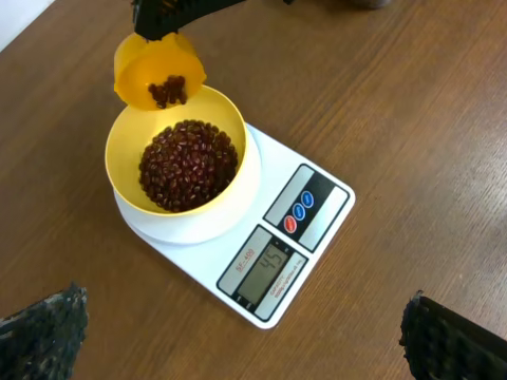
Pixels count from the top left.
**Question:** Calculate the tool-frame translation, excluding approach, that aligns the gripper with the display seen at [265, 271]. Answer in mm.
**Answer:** 14 millimeters right, 127 millimeters down.

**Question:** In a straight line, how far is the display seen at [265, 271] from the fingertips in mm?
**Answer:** 215 millimeters.

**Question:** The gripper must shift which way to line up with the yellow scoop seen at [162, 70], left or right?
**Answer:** Left.

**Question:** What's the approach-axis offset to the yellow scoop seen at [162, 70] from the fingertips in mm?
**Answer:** 183 millimeters.

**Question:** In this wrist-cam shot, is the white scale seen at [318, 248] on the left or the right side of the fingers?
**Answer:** Right.

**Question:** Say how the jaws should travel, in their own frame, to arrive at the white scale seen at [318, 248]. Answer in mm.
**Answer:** 63 millimeters right, 112 millimeters down, 187 millimeters forward.

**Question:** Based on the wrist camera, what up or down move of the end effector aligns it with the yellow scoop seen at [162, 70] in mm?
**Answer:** 43 millimeters up.

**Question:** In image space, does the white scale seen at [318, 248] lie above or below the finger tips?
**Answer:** Above.

